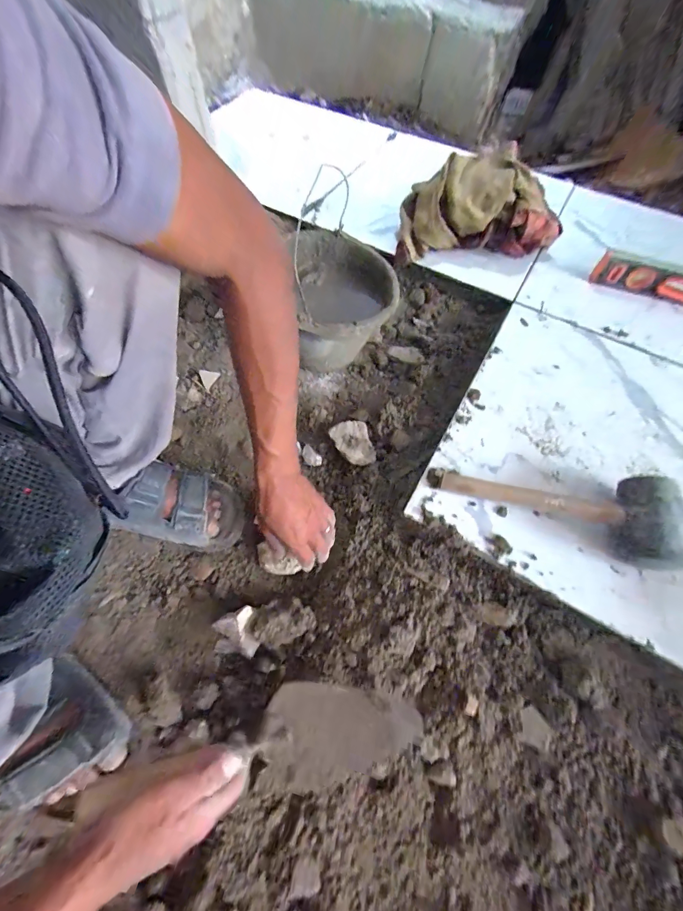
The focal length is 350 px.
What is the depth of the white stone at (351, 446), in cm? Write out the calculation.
Endpoints: (344, 421), (359, 466)
Physical span ≈ 7.7 cm
Apparent span = √((359 − 344)² + (466 − 421)²) = 47 px
Depth = focal length × physical span ÷ apparent span = 350 × 7.7 ÷ 47 = 57.3 cm
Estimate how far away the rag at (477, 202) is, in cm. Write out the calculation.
Endpoints: (399, 225), (561, 225)
Physical span ≈ 32.9 cm
Apparent span = 561 − 399 = 162 px
Depth = focal length × physical span ÷ apparent span = 350 × 32.9 ÷ 162 = 71.1 cm
